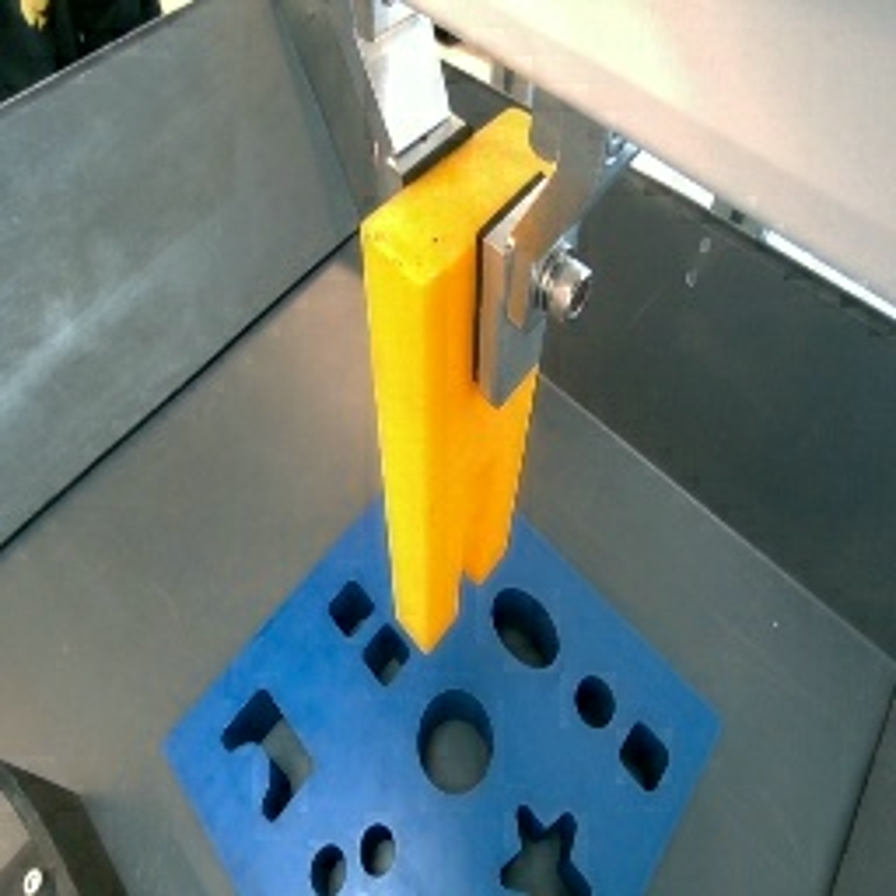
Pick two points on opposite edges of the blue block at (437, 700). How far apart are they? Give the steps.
Physical span: about 29.2 cm
Edges: (201, 700), (701, 700)
Span in the image = 701 - 201 = 500 px
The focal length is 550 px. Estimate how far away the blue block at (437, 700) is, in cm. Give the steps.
Distance = focal length * physical span / span in the image = 550 * 29.2 / 500 = 32.1 cm
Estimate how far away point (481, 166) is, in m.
0.128
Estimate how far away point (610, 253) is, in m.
0.405
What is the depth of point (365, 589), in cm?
34.9
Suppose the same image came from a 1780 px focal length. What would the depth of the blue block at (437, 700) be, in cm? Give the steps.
Distance = focal length * physical span / span in the image = 1780 * 29.2 / 500 = 104.0 cm
